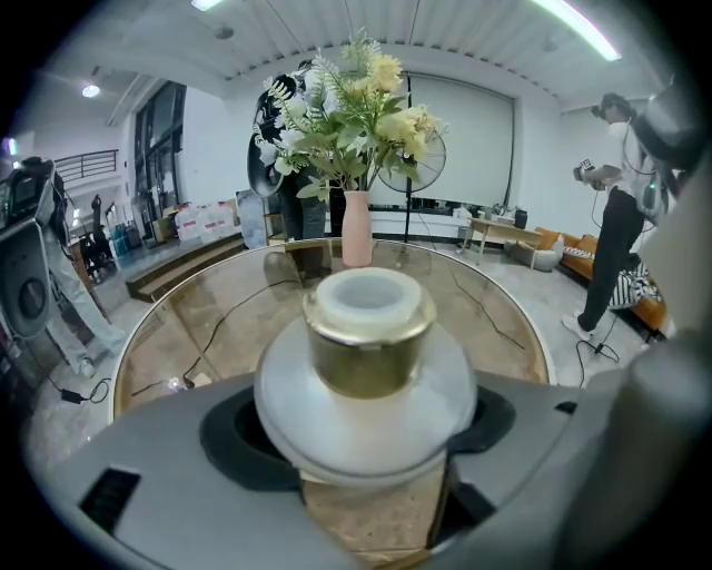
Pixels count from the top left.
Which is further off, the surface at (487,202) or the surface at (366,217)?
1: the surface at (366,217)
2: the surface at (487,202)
2
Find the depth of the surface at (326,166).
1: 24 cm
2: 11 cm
1
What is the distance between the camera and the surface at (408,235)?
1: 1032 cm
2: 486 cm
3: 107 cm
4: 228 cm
4
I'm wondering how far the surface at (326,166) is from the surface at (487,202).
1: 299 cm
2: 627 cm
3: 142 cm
1
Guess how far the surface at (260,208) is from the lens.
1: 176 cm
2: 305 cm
1
